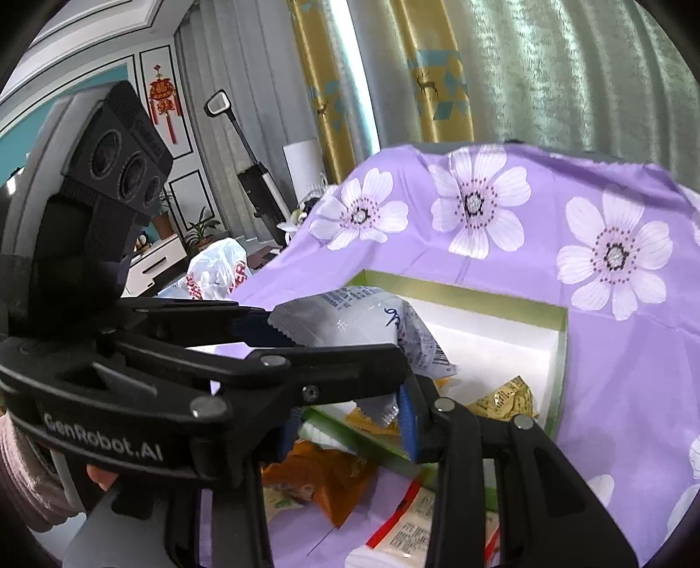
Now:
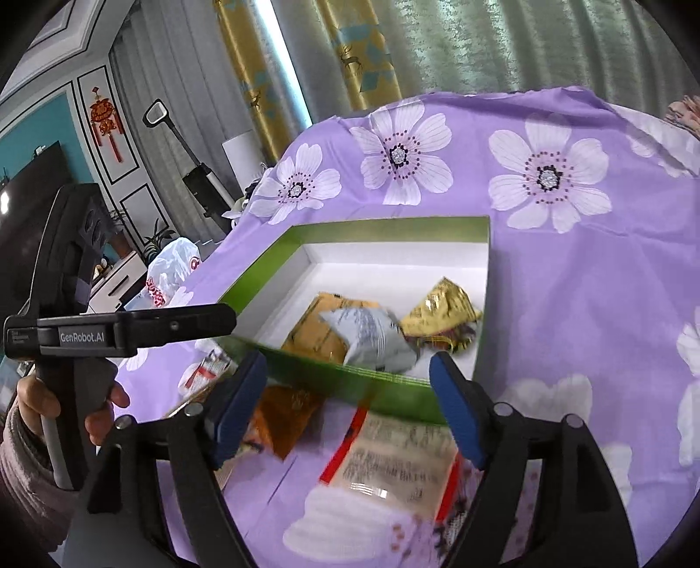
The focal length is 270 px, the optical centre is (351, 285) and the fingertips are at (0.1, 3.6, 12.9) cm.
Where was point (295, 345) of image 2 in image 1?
[358, 418]
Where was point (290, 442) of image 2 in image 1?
[347, 511]
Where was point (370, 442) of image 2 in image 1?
[422, 517]
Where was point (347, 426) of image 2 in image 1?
[400, 498]
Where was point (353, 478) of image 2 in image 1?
[399, 547]
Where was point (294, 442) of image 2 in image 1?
[350, 511]
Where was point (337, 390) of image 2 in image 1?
[394, 463]
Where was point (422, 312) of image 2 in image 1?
[488, 406]
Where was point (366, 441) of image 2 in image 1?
[418, 517]
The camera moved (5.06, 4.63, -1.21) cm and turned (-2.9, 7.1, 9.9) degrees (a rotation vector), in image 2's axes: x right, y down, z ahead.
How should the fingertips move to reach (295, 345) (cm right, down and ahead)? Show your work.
Same point in image 1: (358, 418)
Lens distortion: too large to triangulate
Estimated depth ≈ 25.2 cm
Right of the camera ≈ -5.4 cm
Down from the camera ≈ 5.8 cm
From the fingertips = (right, down, depth) - fingertips = (-5.4, 5.8, 25.2) - (0.1, 3.6, 12.9) = (-5.5, 2.2, 12.3) cm
Would closing now pinch that exact spot? no
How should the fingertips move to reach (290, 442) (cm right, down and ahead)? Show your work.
Same point in image 1: (347, 511)
Lens distortion: too large to triangulate
Estimated depth ≈ 16.9 cm
Right of the camera ≈ -4.4 cm
Down from the camera ≈ 11.5 cm
From the fingertips = (right, down, depth) - fingertips = (-4.4, 11.5, 16.9) - (0.1, 3.6, 12.9) = (-4.5, 7.9, 4.0) cm
Would closing now pinch that exact spot? no
